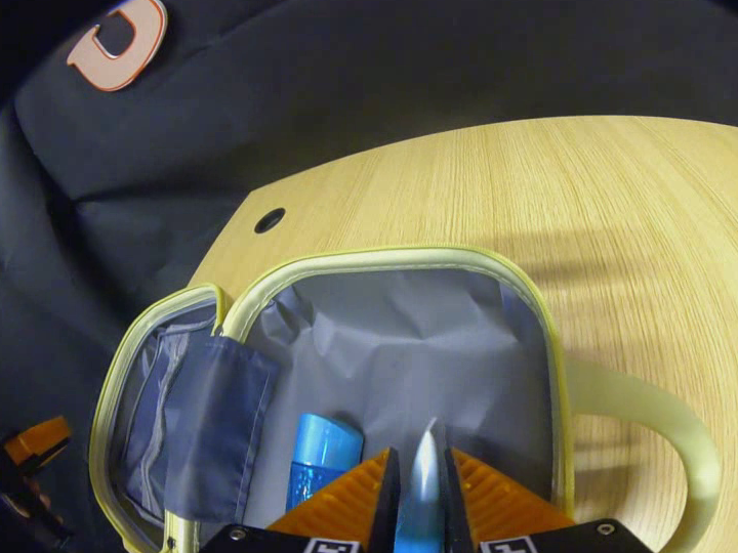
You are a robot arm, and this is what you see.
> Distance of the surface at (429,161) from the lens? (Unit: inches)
around 14.2 inches
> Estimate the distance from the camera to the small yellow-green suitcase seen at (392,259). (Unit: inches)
around 7.1 inches
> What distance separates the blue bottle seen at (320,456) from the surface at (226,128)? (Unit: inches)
around 18.3 inches
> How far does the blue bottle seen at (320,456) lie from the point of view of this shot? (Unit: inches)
around 6.1 inches
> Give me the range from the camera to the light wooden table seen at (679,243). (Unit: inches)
around 6.6 inches
